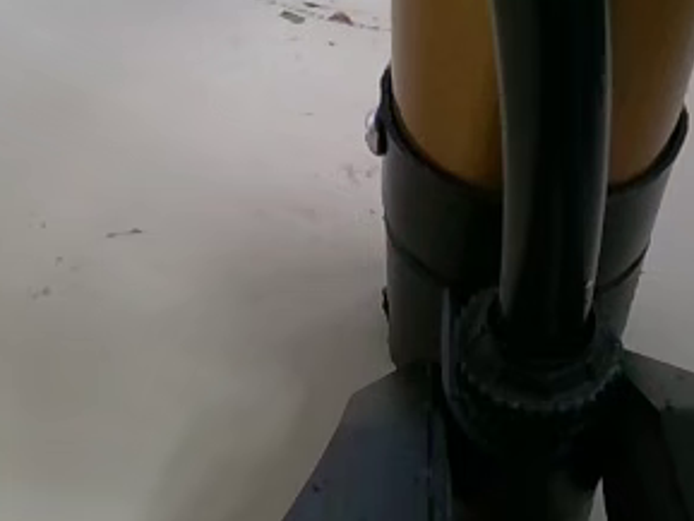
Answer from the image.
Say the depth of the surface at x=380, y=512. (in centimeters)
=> It's roughly 7 centimeters from the lens.
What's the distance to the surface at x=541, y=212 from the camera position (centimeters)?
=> Around 7 centimeters.
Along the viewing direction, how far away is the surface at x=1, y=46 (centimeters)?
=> 15 centimeters.
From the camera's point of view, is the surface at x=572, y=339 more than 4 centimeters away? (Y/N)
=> Y
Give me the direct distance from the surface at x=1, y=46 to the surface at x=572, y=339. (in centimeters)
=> I get 11 centimeters.
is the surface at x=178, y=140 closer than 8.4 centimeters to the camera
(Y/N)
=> N
